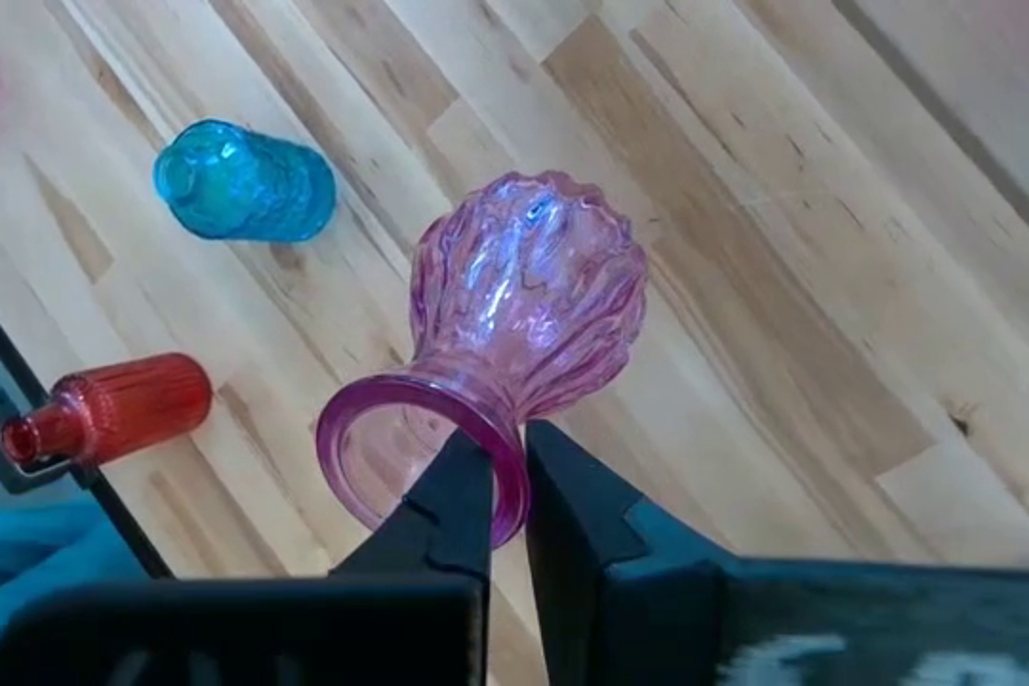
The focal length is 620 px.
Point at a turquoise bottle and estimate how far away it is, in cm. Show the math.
Pixel: (246, 187)
Opposite edges: (243, 238), (246, 129)
Apparent size = √((246 - 243)² + (238 - 129)²) = 109 px
Real size ≈ 5.7 cm
Depth = focal length · real size / apparent size = 620 · 5.7 / 109 = 32.4 cm
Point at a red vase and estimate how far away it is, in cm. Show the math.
Pixel: (122, 406)
Opposite edges: (90, 370), (119, 456)
Apparent size = √((119 - 90)² + (456 - 370)²) = 91 px
Real size ≈ 5.6 cm
Depth = focal length · real size / apparent size = 620 · 5.6 / 91 = 38.2 cm
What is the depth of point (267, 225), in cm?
34.9
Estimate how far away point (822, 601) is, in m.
0.035
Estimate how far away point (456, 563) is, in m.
0.060
